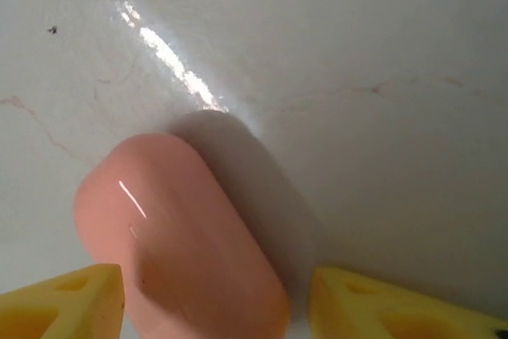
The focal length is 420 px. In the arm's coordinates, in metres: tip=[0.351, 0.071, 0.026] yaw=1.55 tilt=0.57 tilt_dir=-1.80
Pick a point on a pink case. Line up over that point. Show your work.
Pink case: at (181, 251)
Going straight down, the gripper lands at: (216, 283)
Offset right in the picture ≈ -0.003 m
Offset up in the picture ≈ 0.013 m
Picture right, in the arm's axes = (cos(yaw), sin(yaw)) = (cos(1.55), sin(1.55)) = (0.021, 1.000)
Picture up, in the arm's axes = (-sin(yaw), cos(yaw)) = (-1.000, 0.021)
Move = offset right × picture right + offset up × picture up = -0.003 × (0.021, 1.000) + 0.013 × (-1.000, 0.021) = (-0.013, -0.003) m
New position = tip + move = (0.351, 0.071) + (-0.013, -0.003) = (0.338, 0.068) m
Length of the move = √((-0.013)² + (-0.003)²) = 0.013 m
Lined up before moving (within 0.02 m)? 0.013 < 0.02, so yes
